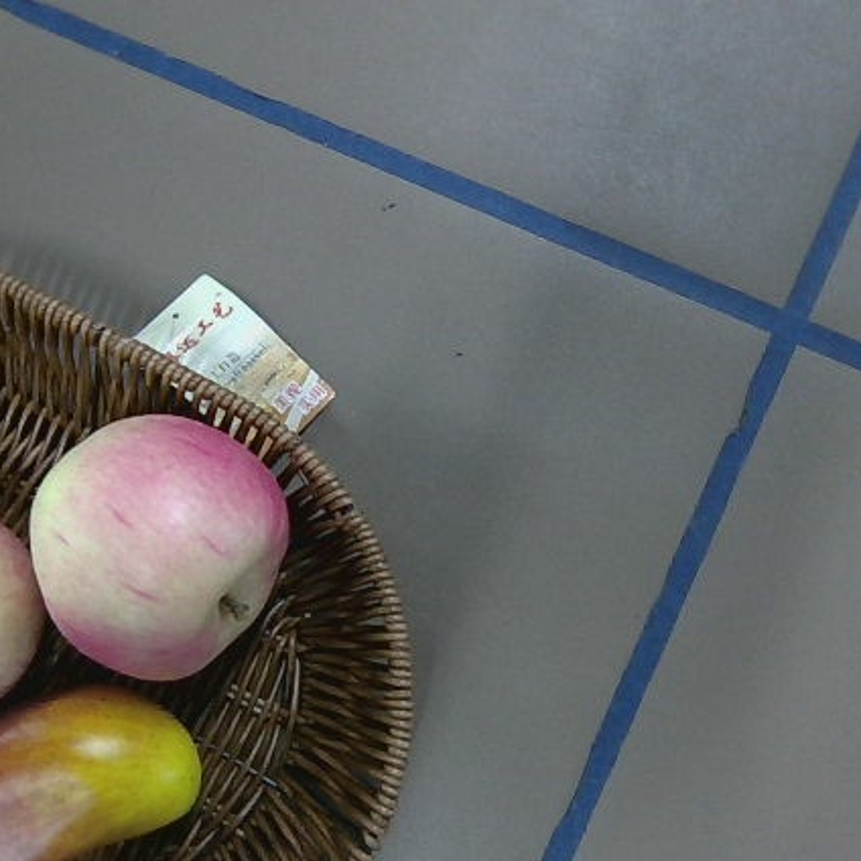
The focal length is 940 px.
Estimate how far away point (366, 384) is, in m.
0.36
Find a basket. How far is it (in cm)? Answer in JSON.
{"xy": [299, 711], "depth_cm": 34.3}
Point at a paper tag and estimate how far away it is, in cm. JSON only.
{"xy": [206, 329], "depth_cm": 35.8}
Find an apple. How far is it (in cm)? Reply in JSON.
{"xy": [161, 522], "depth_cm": 27.3}
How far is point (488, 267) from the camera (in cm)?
36.3
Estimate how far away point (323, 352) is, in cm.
36.3
